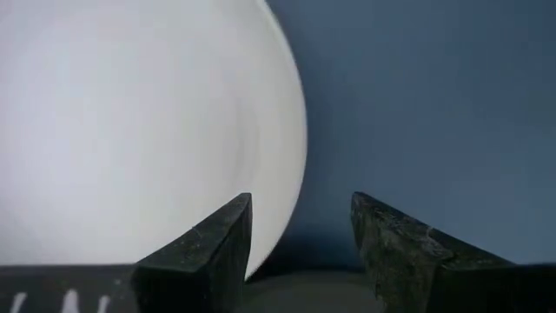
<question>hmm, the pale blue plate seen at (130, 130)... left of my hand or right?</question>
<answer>left</answer>
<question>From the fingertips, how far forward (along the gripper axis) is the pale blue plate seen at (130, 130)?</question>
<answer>44 mm</answer>
